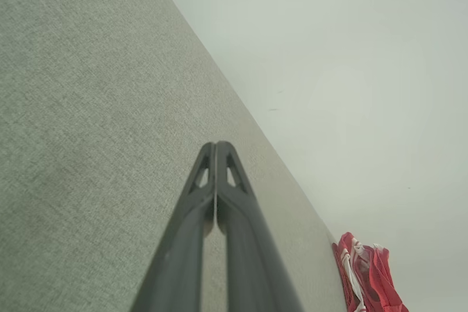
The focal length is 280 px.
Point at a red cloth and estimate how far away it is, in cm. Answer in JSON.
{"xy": [377, 311], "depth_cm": 49.2}
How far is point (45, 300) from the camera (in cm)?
13.5
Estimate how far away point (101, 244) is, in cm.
16.7
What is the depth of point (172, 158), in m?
0.255
